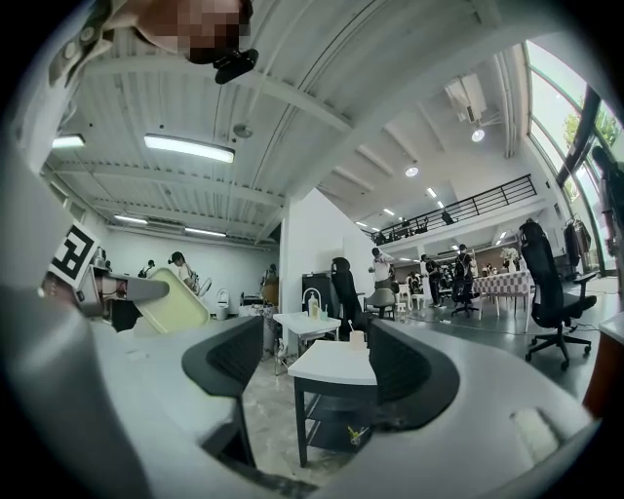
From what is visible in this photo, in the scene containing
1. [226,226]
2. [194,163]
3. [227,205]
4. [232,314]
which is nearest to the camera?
[194,163]

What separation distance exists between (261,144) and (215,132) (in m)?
0.599

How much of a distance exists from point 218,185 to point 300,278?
212.0 centimetres

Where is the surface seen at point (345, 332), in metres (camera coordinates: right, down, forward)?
(0.314, 0.892, 1.361)

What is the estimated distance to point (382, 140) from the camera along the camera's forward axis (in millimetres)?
4597

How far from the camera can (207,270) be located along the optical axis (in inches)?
162.94

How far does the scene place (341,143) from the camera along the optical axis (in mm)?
1381

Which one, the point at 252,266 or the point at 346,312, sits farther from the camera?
the point at 252,266

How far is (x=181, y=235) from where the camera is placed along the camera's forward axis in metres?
3.732

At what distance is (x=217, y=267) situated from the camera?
435.9cm

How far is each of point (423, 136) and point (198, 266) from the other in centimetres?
915.8

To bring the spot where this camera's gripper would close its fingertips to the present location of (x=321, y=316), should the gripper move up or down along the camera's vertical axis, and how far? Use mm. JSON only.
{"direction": "down", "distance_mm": 677}

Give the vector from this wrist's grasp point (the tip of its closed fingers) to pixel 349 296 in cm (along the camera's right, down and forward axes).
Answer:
(34.9, 45.1, 128.3)

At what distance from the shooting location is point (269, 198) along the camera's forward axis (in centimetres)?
266.2

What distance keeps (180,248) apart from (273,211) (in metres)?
3.540

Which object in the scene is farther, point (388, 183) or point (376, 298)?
point (388, 183)

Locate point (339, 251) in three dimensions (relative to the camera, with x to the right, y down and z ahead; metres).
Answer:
(0.630, 0.150, 3.688)

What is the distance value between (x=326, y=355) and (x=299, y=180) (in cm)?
221.3

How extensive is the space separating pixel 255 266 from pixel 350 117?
198.30 inches

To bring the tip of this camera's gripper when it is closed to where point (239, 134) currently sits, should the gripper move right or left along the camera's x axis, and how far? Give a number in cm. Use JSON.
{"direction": "left", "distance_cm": 72.1}

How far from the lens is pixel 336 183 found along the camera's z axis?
6849 mm

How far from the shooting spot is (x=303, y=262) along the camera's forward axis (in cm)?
228.9

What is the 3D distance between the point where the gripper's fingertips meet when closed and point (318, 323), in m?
1.396

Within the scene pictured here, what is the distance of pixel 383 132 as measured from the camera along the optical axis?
4.218 m

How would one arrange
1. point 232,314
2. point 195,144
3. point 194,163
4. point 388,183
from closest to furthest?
point 195,144 → point 194,163 → point 232,314 → point 388,183

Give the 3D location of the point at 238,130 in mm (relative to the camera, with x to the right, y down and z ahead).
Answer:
(-713, -1080, 1062)
